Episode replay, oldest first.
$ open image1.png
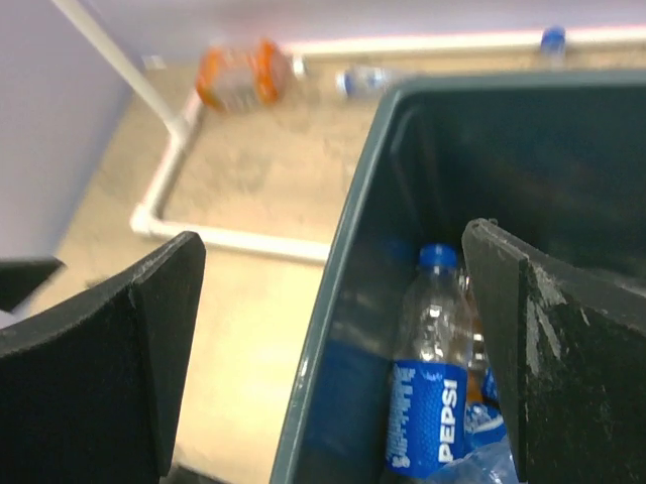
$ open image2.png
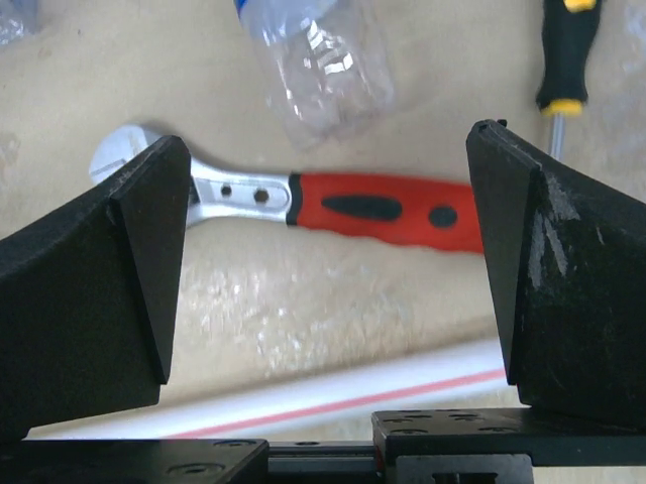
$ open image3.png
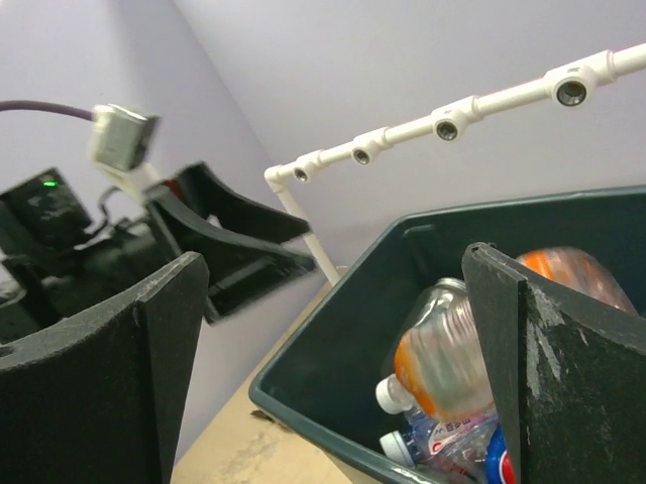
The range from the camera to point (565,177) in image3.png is 68.1 centimetres.
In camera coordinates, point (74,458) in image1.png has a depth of 8.0 centimetres.
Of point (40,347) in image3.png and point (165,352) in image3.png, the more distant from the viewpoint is point (165,352) in image3.png.
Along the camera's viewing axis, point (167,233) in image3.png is 31.9 centimetres out.
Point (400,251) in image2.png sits 25.9 centimetres from the camera.
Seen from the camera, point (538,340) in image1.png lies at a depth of 8.9 centimetres.
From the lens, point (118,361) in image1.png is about 9.1 centimetres away.
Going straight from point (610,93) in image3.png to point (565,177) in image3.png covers 13.3 centimetres.
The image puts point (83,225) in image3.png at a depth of 32.4 centimetres.
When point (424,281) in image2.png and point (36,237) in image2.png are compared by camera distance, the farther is point (424,281) in image2.png.
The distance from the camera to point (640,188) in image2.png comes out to 25.0 centimetres.
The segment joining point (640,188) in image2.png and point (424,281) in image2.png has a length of 13.5 centimetres.
